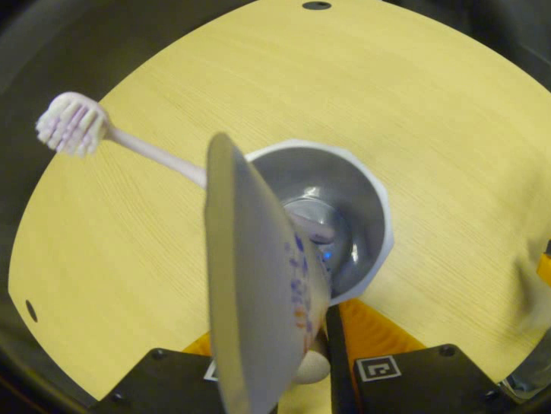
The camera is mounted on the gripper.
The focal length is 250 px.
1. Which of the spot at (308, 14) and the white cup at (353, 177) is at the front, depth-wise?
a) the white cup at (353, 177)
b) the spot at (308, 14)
a) the white cup at (353, 177)
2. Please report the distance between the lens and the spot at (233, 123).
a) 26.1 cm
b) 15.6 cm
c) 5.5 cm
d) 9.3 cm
a) 26.1 cm
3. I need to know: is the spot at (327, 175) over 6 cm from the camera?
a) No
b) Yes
b) Yes
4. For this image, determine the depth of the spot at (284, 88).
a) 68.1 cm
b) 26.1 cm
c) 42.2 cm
b) 26.1 cm
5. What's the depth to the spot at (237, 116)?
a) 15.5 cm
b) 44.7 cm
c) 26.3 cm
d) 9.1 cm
c) 26.3 cm
